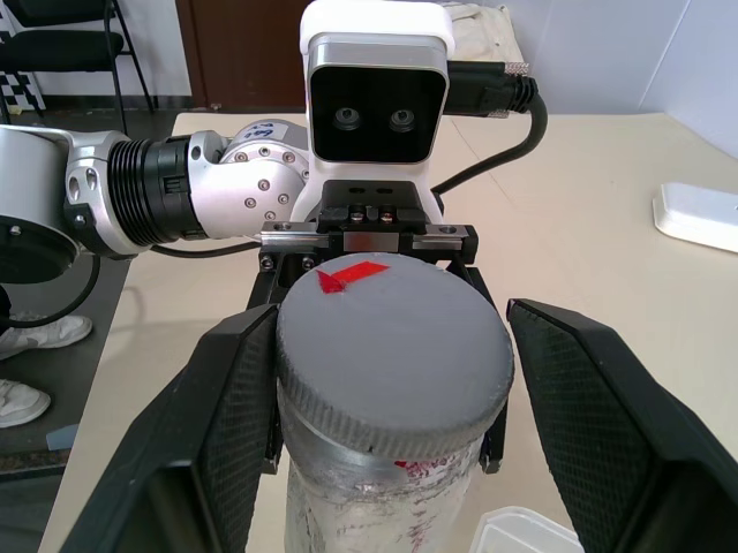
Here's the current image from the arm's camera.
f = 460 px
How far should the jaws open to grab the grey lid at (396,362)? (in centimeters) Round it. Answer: 4 cm
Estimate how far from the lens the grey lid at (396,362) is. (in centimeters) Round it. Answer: 9 cm
